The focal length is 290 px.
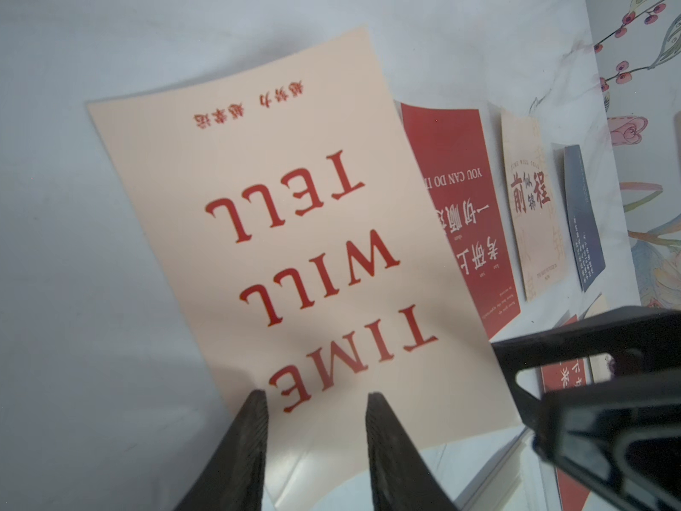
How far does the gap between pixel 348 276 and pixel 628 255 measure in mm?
562

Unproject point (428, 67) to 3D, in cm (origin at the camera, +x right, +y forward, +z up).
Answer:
(5.5, 18.0, 11.0)

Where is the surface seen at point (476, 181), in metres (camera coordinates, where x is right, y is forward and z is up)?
(0.093, 0.202, 0.048)

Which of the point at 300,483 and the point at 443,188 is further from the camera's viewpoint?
the point at 443,188

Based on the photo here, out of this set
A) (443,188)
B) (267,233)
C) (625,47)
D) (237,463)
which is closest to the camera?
(237,463)

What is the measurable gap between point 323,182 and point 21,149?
8.0 centimetres

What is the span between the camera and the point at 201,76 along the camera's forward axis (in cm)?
9.5

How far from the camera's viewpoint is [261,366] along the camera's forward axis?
9.4 cm

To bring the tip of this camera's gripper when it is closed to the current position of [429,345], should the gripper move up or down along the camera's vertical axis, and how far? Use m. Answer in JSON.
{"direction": "up", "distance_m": 0.019}

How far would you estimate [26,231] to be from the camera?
0.066 m

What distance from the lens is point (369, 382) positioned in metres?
0.103

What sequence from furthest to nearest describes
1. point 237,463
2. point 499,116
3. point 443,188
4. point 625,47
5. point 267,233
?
point 625,47 > point 499,116 > point 443,188 > point 267,233 > point 237,463

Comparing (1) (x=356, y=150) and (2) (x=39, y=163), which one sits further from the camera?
(1) (x=356, y=150)

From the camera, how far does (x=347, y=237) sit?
100 mm

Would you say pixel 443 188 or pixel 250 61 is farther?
pixel 443 188

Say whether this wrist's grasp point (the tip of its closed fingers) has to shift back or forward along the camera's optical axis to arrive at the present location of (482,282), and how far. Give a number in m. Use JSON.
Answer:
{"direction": "forward", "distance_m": 0.099}

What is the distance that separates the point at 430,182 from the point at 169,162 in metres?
0.134

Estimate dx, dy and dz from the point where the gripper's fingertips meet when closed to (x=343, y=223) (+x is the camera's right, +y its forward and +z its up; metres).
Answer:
(0.006, 0.003, 0.059)

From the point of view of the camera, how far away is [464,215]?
7.48 inches

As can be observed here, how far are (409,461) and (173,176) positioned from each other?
98mm

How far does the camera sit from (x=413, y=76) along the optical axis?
0.170 meters

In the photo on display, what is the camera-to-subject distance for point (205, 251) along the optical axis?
0.088m

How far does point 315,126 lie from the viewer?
0.096 m

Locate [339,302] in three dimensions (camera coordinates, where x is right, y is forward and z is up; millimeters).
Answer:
(-1, 100, -15)

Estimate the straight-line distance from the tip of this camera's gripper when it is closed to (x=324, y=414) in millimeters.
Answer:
5

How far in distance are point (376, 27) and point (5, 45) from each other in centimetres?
15.1

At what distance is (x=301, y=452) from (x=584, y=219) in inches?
15.42
